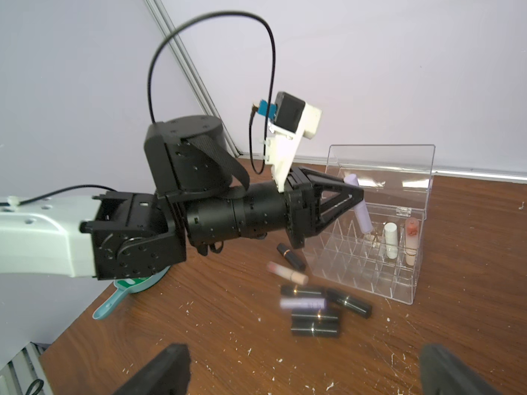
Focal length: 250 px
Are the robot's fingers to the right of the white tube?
No

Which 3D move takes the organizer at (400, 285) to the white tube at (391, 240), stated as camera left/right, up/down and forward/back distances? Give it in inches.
left: 0.5 / up: 2.6 / forward: 0.2

